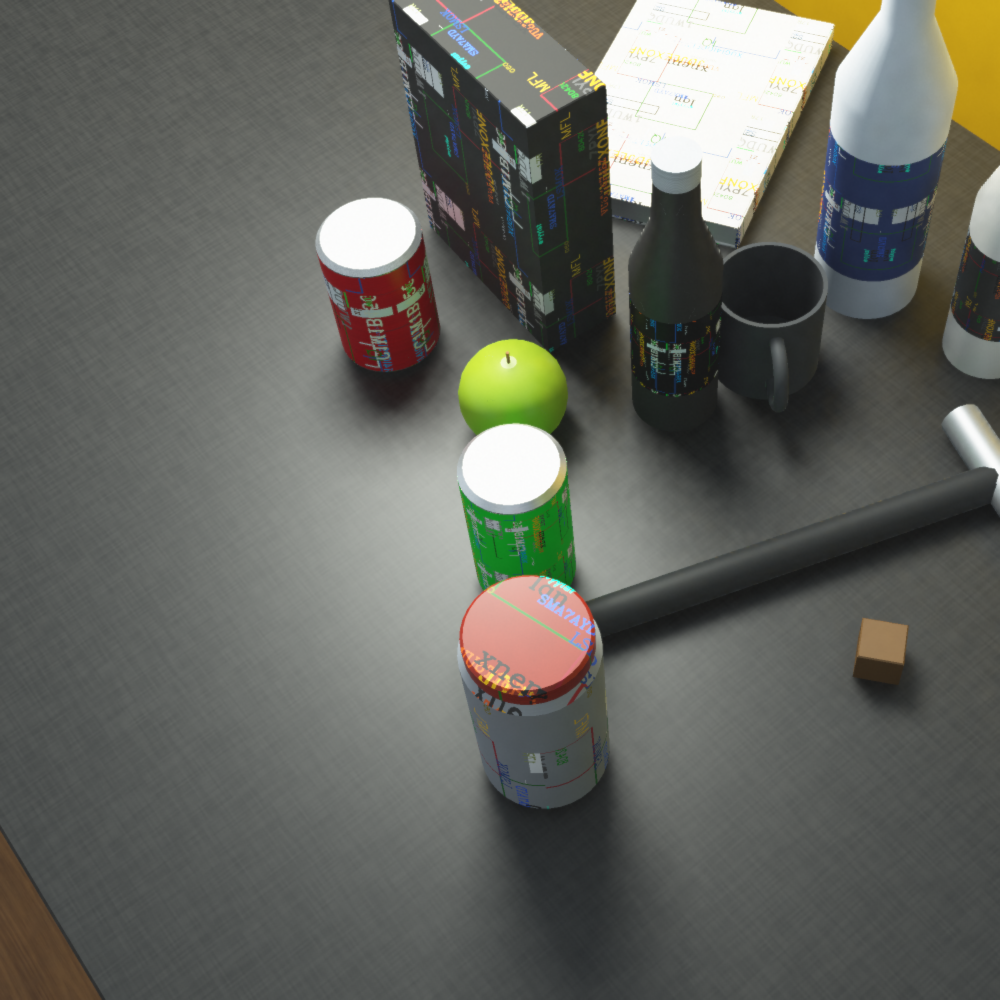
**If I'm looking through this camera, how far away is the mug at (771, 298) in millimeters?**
From where the picture was taken, the mug at (771, 298) is about 1073 mm away.

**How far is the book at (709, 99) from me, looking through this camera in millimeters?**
The z-distance from the camera to the book at (709, 99) is 1195 mm.

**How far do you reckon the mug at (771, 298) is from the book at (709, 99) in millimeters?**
The distance from the mug at (771, 298) to the book at (709, 99) is 215 mm.

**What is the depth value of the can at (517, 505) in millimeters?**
The distance between the lens and the can at (517, 505) is 875 mm.

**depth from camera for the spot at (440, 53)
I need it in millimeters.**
From where the picture was taken, the spot at (440, 53) is about 970 mm away.

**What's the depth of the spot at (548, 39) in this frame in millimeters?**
The spot at (548, 39) sits 957 mm from the camera.

